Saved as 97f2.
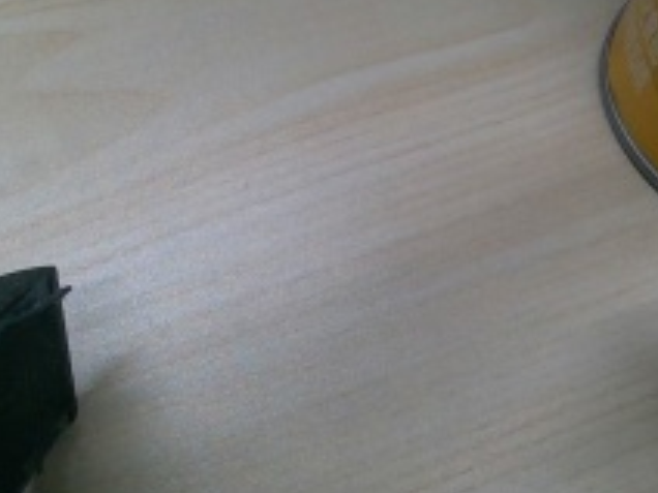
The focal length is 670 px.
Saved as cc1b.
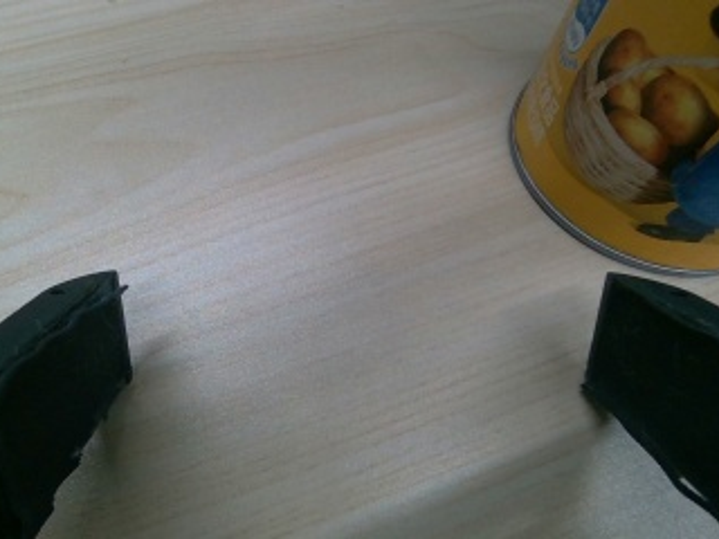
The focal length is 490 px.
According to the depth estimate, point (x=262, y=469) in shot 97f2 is 3.8 in from the camera.
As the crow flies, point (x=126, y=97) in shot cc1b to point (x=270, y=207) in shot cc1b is 2.1 in.
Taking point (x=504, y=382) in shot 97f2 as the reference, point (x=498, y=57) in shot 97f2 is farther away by 1.1 in.
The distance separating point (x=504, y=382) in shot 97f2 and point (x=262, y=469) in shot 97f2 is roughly 1.5 in.
